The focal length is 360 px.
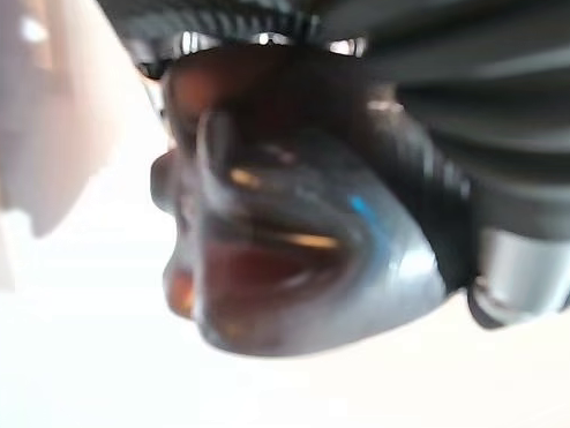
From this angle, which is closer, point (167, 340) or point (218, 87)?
point (218, 87)

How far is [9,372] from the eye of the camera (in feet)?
0.415

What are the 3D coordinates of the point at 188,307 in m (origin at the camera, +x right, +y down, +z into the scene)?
(-0.022, 0.021, 0.080)

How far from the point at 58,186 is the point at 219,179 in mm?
65

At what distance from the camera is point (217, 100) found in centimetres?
7.7

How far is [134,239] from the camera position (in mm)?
130

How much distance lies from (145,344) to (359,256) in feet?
0.373

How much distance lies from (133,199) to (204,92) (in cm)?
6.3

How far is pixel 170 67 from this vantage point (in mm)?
80

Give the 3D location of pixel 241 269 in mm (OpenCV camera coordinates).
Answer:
(-9, 11, 72)

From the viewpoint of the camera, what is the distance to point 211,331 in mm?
73

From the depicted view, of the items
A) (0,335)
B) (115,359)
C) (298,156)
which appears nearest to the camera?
(298,156)

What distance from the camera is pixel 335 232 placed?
77mm

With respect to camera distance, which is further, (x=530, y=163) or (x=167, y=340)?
(x=167, y=340)

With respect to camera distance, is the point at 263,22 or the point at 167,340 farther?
the point at 167,340

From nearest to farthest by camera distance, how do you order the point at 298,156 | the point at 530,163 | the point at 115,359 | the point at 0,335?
the point at 530,163
the point at 298,156
the point at 0,335
the point at 115,359

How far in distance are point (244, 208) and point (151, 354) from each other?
110 millimetres

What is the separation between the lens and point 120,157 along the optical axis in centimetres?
11.9

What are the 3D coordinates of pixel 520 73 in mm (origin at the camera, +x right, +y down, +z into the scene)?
(32, -19, 52)

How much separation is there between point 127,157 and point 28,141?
0.026 m

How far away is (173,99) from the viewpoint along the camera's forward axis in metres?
0.081

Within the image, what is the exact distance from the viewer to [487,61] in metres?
0.054

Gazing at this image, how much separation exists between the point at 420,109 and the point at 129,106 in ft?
0.290
